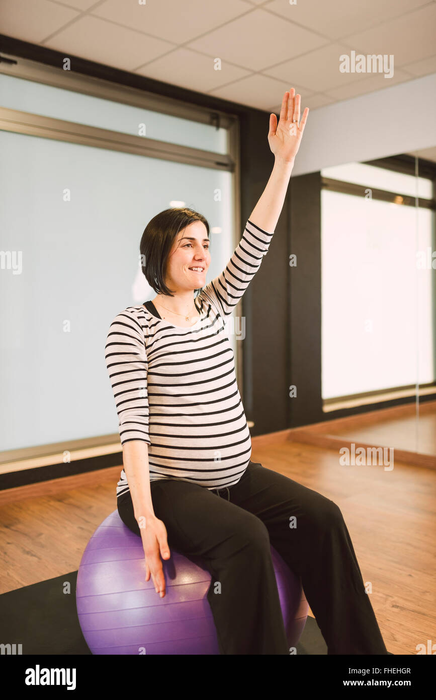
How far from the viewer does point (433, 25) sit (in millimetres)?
2902

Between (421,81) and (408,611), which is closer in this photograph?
(408,611)

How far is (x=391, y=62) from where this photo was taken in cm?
334

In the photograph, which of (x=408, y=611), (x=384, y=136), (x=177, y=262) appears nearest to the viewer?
(x=177, y=262)

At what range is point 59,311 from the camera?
10.7 ft

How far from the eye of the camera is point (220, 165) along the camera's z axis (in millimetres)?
4090

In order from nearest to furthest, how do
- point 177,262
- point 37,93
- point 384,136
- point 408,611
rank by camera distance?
1. point 177,262
2. point 408,611
3. point 37,93
4. point 384,136

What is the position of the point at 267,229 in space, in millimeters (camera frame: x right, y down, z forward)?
(152, -366, 1683)

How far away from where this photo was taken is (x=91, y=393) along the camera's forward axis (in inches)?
136

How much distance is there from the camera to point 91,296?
11.2 ft

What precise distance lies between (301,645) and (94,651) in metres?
0.65

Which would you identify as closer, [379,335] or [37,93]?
[37,93]

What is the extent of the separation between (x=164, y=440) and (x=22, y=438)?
6.63 ft

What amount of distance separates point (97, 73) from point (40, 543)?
8.77ft

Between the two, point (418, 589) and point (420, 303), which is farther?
point (420, 303)

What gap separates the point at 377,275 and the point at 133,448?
314 centimetres

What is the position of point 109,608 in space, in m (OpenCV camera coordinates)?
(-0.27, 0.64, 1.37)

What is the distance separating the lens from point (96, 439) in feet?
11.4

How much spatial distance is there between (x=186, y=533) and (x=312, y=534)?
0.34 m

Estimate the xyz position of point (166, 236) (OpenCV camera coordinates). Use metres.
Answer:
(-0.14, -0.32, 1.55)

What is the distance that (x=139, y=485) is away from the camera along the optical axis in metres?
1.32

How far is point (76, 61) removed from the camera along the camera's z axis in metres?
3.22

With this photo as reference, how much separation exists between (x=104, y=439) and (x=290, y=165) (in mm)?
2373
